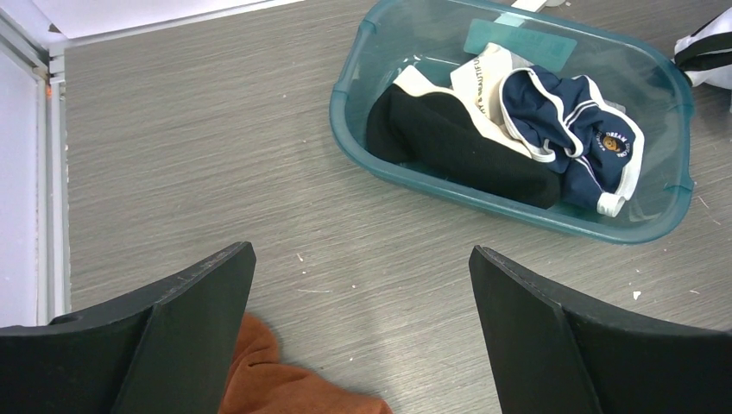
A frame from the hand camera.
**How far is the spot at x=441, y=184 away from the spot at x=126, y=298 in inches? Roughly is fine. Tell me briefly.**
Estimated: 12 in.

**Roughly how far is the spot at x=459, y=307 from the spot at x=312, y=60 in the actual scene in inches? Roughly is fine. Answer in a sentence.**
They're about 14 in apart.

**Check whether the distance from the camera to the spot at x=54, y=200 is below 10 in.**
nope

**Tell me which of the spot at x=312, y=60 and the spot at x=473, y=388 is more distant from the lens. Tell me briefly.**
The spot at x=312, y=60, I'd say.

**What depth does the camera see the spot at x=441, y=184 at in inches? Roughly is fine. Answer in a sentence.**
It's 14 in away.

